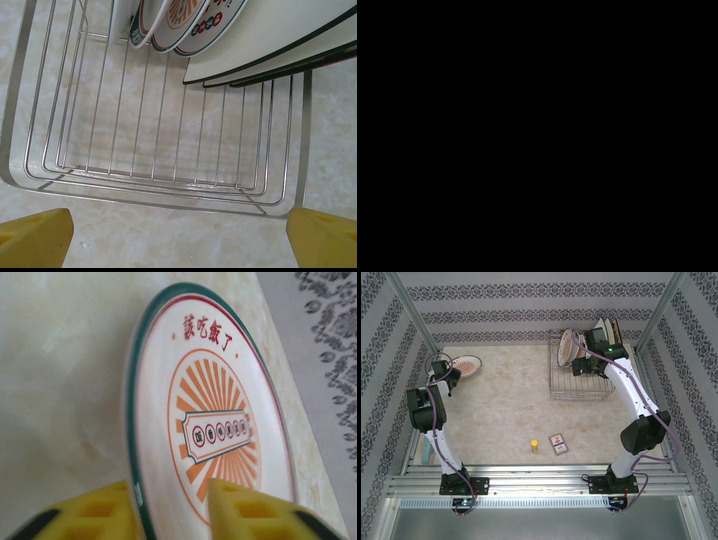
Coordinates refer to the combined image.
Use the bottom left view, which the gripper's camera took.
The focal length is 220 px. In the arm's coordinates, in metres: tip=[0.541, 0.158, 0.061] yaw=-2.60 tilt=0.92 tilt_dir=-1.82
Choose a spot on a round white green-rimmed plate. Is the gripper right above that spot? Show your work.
Round white green-rimmed plate: pixel (218, 428)
Where the gripper would land: (125, 475)
Gap right in the image ≈ 0.077 m
Gap up in the image ≈ 0.029 m
Image right, in the arm's axes = (cos(yaw), sin(yaw)) = (cos(-2.60), sin(-2.60)) = (-0.857, -0.516)
Image up, in the arm's axes = (-sin(yaw), cos(yaw)) = (0.516, -0.857)
Move = gap right × image right + gap up × image up = 0.077 × (-0.857, -0.516) + 0.029 × (0.516, -0.857) = (-0.051, -0.065) m
Goal = tip + move = (0.541, 0.158) + (-0.051, -0.065) = (0.490, 0.093) m
Length of the move = √((-0.051)² + (-0.065)²) = 0.083 m
Lined up (within 0.02 m)? 0.083 ≥ 0.02, so no
